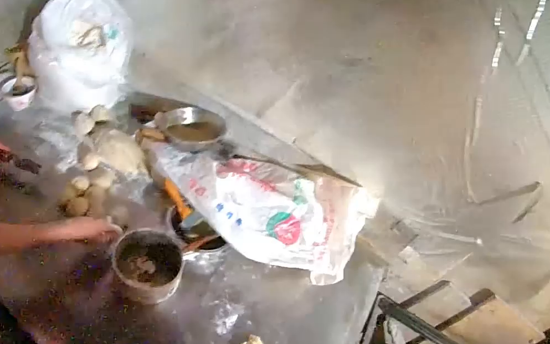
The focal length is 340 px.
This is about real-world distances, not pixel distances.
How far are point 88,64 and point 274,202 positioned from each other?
0.67 metres

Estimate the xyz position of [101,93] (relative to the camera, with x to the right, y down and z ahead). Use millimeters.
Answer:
(-556, -267, 988)

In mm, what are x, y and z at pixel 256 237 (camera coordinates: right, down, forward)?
(-44, 155, 802)

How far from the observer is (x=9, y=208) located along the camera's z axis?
1.981 feet

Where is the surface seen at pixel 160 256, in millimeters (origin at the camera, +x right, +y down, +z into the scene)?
(-246, 182, 694)

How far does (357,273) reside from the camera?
0.94m

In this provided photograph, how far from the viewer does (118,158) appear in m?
0.89

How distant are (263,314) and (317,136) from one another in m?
0.48

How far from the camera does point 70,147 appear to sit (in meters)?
0.88

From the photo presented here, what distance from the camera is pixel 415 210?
2.863 ft

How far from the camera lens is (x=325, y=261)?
79.5cm

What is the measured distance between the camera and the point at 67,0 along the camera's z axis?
79.9 cm

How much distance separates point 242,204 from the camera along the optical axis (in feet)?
2.74

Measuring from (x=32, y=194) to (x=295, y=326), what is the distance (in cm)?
72.4

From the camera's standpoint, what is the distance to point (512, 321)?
824mm
